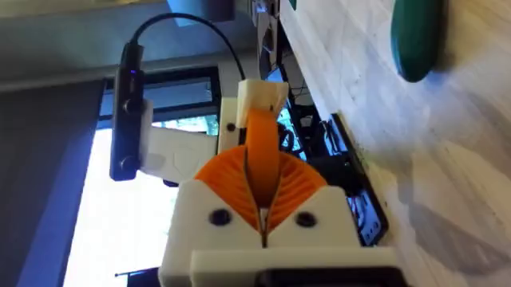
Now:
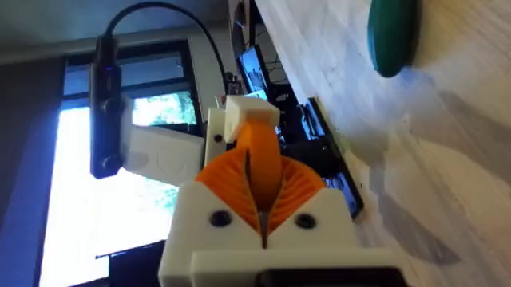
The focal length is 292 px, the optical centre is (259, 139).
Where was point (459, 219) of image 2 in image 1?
[497, 237]
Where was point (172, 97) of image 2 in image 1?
[200, 121]
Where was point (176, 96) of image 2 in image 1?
[204, 120]
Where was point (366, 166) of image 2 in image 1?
[390, 181]
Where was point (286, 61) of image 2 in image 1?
[309, 77]
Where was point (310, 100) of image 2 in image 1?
[333, 115]
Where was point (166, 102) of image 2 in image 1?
[194, 126]
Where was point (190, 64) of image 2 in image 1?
[218, 89]
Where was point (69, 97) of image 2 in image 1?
[105, 117]
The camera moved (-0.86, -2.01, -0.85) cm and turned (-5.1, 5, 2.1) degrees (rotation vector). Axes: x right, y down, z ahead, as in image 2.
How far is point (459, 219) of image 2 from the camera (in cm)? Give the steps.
Match in image 1: (497, 237)
Lens distortion: small
With the camera's turn undone = (497, 237) rotated by (5.1, -5, -2.1) degrees = (455, 196)
Disparity in y = 196 - 219 = -23 px
Pixels from centre = 196 - 139 = 57 px
Depth = (focal length × move down - pixels from centre × move ahead) / disparity = (292 × (-2.01) - 57 × (-0.85)) / (-23) = (-586.92 - (-48.45)) / (-23) = -538.47 / (-23) = 23.4 cm
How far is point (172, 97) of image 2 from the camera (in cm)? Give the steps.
Match in image 1: (200, 121)
Lens distortion: small
With the camera's turn undone = (200, 121) rotated by (5.1, -5, -2.1) degrees = (171, 97)
Disparity in x = 171 - 172 = -1 px, too small to triangulate
Depth ≈ 301.9 cm
